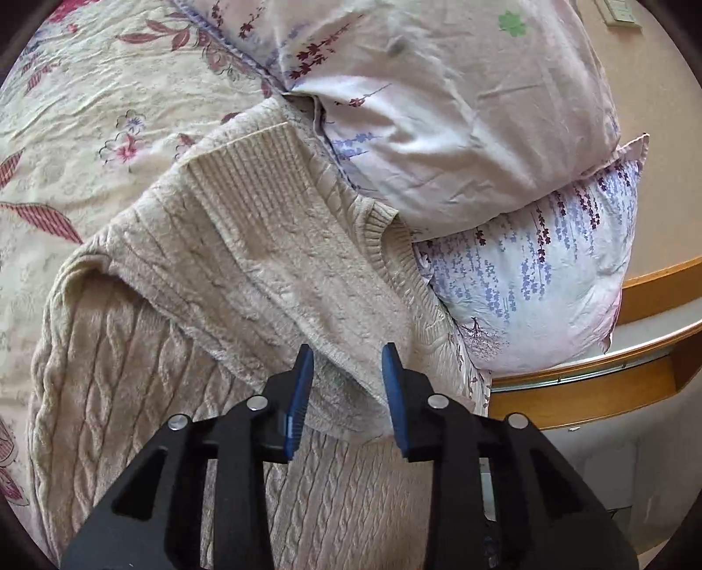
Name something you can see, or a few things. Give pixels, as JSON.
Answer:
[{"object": "floral bedspread", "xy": [88, 109]}]

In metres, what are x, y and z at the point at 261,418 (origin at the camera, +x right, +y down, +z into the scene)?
(-0.027, 0.040, 0.071)

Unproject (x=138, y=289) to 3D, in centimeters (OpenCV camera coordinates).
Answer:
(-8.3, 0.1, 8.2)

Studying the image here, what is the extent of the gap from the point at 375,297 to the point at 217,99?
0.604ft

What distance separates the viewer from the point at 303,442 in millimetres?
143

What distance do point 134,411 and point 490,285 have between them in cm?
37.5

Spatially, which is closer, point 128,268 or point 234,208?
point 128,268

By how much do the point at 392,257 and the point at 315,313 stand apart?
0.16 metres

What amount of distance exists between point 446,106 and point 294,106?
13.0 cm

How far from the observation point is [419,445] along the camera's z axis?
64mm

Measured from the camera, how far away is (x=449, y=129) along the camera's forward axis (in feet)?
0.56

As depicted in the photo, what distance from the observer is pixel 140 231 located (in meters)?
0.08

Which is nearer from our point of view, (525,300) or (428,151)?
(428,151)

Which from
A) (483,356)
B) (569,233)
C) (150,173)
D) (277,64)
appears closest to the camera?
(150,173)

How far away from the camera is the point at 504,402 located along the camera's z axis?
1.44 m

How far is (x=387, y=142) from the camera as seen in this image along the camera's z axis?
19.1 cm

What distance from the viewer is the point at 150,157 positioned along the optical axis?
101mm

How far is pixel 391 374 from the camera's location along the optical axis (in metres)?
0.10
